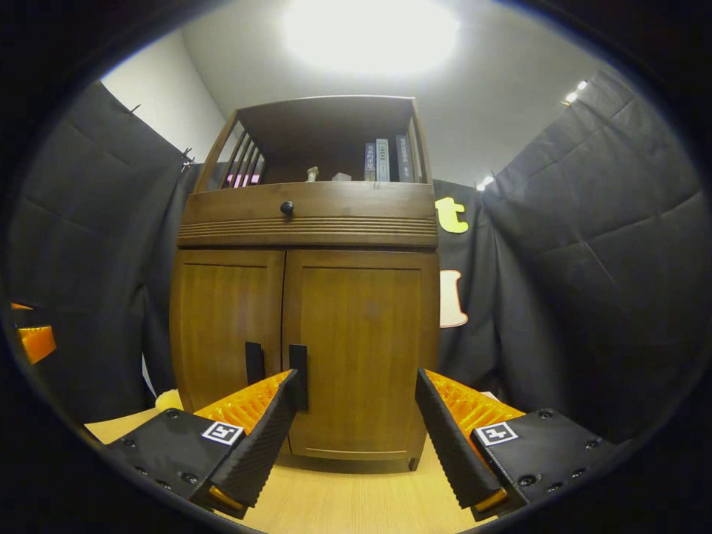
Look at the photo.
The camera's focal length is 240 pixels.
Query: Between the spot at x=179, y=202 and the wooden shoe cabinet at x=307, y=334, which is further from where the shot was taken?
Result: the spot at x=179, y=202
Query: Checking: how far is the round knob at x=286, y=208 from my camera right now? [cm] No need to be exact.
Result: 43 cm
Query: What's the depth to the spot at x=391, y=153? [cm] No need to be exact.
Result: 67 cm
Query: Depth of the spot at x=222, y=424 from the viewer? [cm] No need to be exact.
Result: 6 cm
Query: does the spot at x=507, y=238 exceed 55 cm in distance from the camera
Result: yes
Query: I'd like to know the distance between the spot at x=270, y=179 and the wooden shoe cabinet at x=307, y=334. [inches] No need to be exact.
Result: 30 in
